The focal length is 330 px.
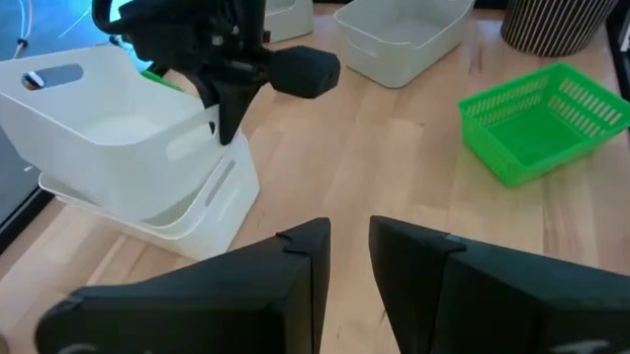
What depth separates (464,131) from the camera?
0.43 metres

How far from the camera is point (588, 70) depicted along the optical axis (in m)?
0.50

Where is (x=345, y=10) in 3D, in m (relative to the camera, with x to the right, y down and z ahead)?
(0.054, -0.294, 0.576)

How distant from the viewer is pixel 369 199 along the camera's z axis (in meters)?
0.42

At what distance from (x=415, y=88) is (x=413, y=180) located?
0.637 feet

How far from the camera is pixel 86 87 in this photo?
0.34 metres

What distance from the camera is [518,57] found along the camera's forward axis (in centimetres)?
56.2

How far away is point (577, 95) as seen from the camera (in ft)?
1.34

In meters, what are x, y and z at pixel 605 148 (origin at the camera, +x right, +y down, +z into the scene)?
(0.384, -0.038, 0.427)

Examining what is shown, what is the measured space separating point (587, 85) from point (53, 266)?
0.70 m

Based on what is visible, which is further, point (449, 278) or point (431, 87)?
point (431, 87)

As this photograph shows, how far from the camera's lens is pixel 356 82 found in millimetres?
574

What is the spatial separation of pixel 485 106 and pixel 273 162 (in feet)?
0.98

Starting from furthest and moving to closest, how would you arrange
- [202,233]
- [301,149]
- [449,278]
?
[301,149]
[202,233]
[449,278]

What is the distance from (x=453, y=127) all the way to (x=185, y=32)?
385 millimetres

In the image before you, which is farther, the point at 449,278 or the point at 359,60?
the point at 359,60

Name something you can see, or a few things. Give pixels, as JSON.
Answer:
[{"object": "white baskets", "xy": [182, 212]}]

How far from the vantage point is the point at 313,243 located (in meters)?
0.07
